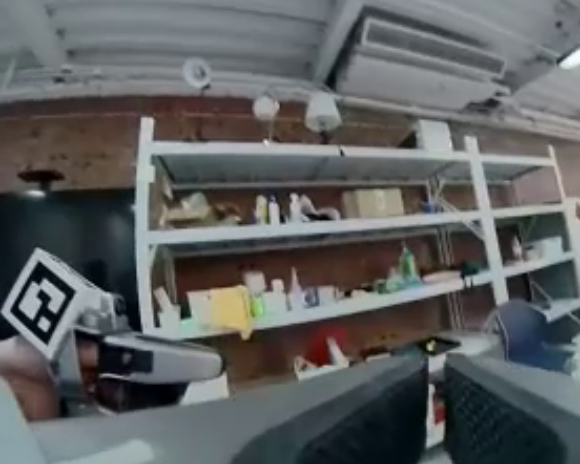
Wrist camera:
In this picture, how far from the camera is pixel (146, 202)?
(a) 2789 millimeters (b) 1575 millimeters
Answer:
b
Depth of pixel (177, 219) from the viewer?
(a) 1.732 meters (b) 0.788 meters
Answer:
a
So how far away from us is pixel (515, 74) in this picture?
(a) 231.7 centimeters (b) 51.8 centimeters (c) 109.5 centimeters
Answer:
a
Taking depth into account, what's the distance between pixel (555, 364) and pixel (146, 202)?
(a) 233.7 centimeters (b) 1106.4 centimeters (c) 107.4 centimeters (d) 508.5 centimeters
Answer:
a
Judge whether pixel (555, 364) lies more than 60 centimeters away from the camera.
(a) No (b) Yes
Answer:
b
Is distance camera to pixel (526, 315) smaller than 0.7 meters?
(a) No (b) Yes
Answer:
a
